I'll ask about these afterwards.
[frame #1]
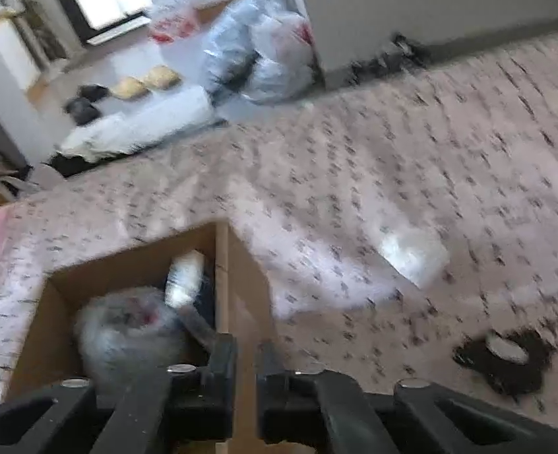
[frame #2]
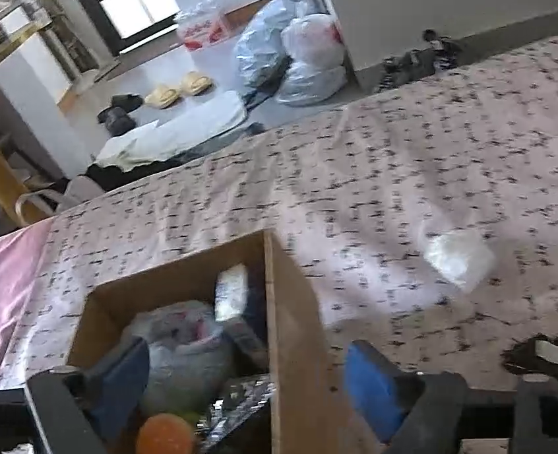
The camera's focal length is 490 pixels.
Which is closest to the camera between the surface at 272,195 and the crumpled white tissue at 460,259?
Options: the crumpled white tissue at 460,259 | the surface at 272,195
the crumpled white tissue at 460,259
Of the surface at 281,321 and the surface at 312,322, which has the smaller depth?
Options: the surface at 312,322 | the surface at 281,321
the surface at 281,321
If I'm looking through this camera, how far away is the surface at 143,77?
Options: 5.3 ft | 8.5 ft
8.5 ft
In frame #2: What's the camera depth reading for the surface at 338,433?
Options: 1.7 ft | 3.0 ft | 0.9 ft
0.9 ft
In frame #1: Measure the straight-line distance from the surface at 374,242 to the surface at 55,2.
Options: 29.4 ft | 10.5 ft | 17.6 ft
10.5 ft
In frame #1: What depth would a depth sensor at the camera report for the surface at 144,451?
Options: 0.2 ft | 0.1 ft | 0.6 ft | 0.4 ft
0.2 ft
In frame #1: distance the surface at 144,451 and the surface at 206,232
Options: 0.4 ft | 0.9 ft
0.9 ft
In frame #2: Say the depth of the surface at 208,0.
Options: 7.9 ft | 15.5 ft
7.9 ft
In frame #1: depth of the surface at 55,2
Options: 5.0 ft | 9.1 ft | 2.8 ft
9.1 ft
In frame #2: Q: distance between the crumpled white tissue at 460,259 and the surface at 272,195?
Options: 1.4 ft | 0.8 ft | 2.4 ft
0.8 ft
